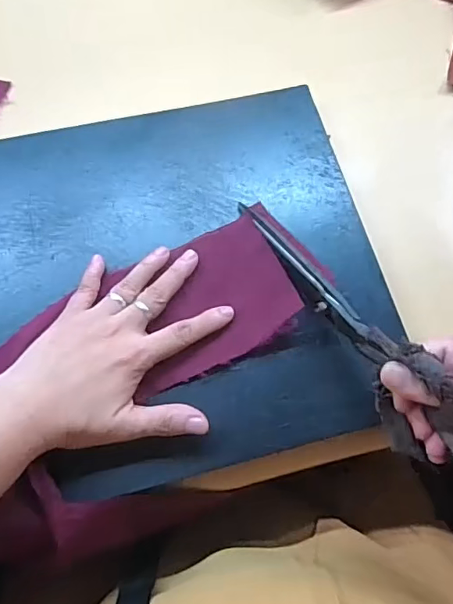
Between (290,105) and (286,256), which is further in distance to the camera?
(290,105)

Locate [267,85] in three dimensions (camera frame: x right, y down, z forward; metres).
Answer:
(0.036, -0.193, 0.436)

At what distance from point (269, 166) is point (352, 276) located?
0.117 metres

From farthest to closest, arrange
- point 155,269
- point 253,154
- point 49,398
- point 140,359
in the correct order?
point 253,154 > point 155,269 > point 140,359 > point 49,398

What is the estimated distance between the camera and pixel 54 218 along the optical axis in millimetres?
396

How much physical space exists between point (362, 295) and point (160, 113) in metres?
0.229

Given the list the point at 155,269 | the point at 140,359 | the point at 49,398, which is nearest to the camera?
the point at 49,398

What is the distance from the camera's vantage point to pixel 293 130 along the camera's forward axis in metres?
0.427

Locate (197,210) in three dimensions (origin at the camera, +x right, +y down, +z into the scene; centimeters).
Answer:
(-2.4, -7.5, 40.5)

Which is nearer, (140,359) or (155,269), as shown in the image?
(140,359)

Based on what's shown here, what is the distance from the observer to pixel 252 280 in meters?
0.389

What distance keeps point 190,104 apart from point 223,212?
106 mm

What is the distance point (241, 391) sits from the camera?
365mm

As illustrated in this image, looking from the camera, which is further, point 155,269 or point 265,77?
point 265,77

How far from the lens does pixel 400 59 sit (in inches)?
18.96

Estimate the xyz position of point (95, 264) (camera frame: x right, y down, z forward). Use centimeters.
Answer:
(-9.9, -2.9, 37.8)

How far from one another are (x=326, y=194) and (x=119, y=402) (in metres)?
0.231

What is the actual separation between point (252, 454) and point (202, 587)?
0.277ft

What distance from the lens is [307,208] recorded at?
1.346 ft

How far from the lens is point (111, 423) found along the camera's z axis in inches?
12.92

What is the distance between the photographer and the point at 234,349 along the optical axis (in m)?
0.369

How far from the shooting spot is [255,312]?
0.379m

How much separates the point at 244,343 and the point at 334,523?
0.564 ft
